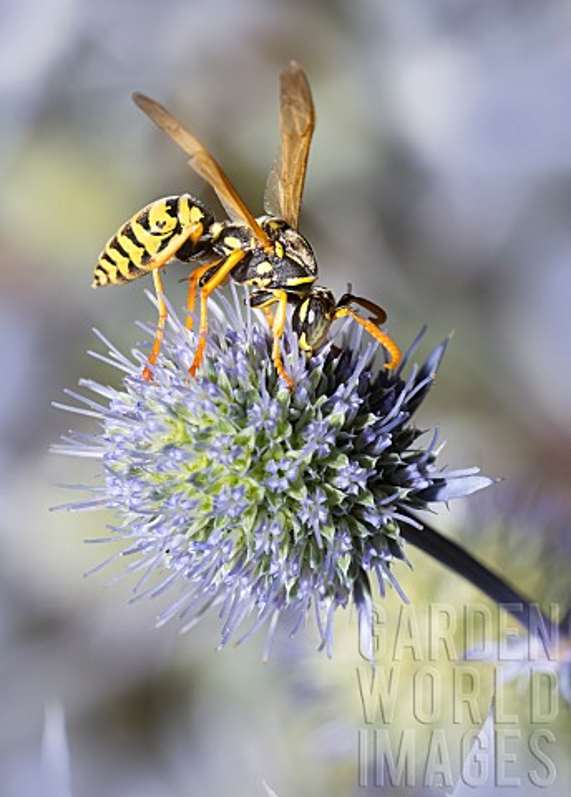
[request] Find the true width of the blue florets at <266, 470>.
(A) 0.5 in
(B) 1.0 in
(C) 0.2 in
[reply] (B) 1.0 in
